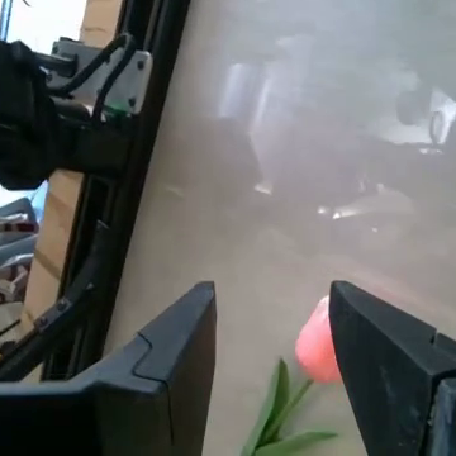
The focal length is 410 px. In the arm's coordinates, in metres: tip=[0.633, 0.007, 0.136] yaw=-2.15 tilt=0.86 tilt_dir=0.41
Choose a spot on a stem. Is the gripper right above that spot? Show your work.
Stem: at (272, 431)
Spot straight below the gripper: (443, 279)
Offset right in the picture ≈ -0.100 m
Offset up in the picture ≈ -0.098 m
Picture right, in the arm's axes = (cos(yaw), sin(yaw)) = (cos(-2.15), sin(-2.15)) = (-0.547, -0.837)
Picture up, in the arm's axes = (-sin(yaw), cos(yaw)) = (0.837, -0.547)
Move = offset right × picture right + offset up × picture up = -0.100 × (-0.547, -0.837) + (-0.098) × (0.837, -0.547) = (-0.027, 0.137) m
New position = tip + move = (0.633, 0.007) + (-0.027, 0.137) = (0.606, 0.144) m
Length of the move = √((-0.027)² + 0.137²) = 0.140 m
Lined up (within 0.02 m)? 0.140 ≥ 0.02, so no
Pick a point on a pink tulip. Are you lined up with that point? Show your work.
Pink tulip: at (314, 342)
Spot straight below the gripper: (443, 279)
Offset right in the picture ≈ -0.055 m
Offset up in the picture ≈ -0.034 m
Picture right, in the arm's axes = (cos(yaw), sin(yaw)) = (cos(-2.15), sin(-2.15)) = (-0.547, -0.837)
Picture up, in the arm's axes = (-sin(yaw), cos(yaw)) = (0.837, -0.547)
Move = offset right × picture right + offset up × picture up = -0.055 × (-0.547, -0.837) + (-0.034) × (0.837, -0.547) = (0.002, 0.065) m
New position = tip + move = (0.633, 0.007) + (0.002, 0.065) = (0.635, 0.072) m
Length of the move = √(0.002² + 0.065²) = 0.065 m
Lined up (within 0.02 m)? 0.065 ≥ 0.02, so no
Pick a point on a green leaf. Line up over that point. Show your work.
Green leaf: at (275, 400)
Spot straight below the gripper: (443, 279)
Offset right in the picture ≈ -0.096 m
Offset up in the picture ≈ -0.077 m
Picture right, in the arm's axes = (cos(yaw), sin(yaw)) = (cos(-2.15), sin(-2.15)) = (-0.547, -0.837)
Picture up, in the arm's axes = (-sin(yaw), cos(yaw)) = (0.837, -0.547)
Move = offset right × picture right + offset up × picture up = -0.096 × (-0.547, -0.837) + (-0.077) × (0.837, -0.547) = (-0.012, 0.122) m
New position = tip + move = (0.633, 0.007) + (-0.012, 0.122) = (0.621, 0.129) m
Length of the move = √((-0.012)² + 0.122²) = 0.123 m
Already lined up (within 0.02 m)? 0.123 ≥ 0.02, so no
